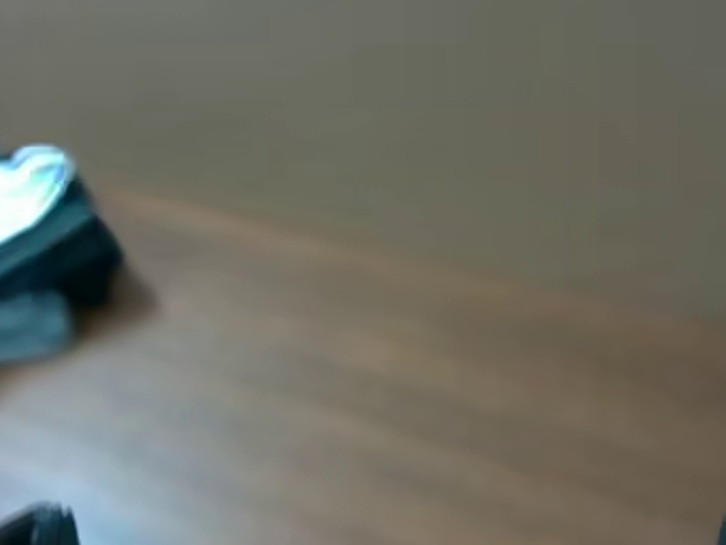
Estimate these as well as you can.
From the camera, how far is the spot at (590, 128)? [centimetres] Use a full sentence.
From where the picture was taken, the spot at (590, 128) is about 56.3 cm away.
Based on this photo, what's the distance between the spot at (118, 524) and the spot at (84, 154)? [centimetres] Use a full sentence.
As the crow flies, the spot at (118, 524) to the spot at (84, 154) is 54.2 cm.
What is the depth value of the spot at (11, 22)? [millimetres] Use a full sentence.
From the lens, the spot at (11, 22) is about 795 mm away.
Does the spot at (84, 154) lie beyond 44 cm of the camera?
Yes.
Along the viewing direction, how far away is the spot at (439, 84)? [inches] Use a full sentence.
The z-distance from the camera to the spot at (439, 84) is 23.7 in.
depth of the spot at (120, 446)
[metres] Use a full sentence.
In camera coordinates, the spot at (120, 446) has a depth of 0.515 m.
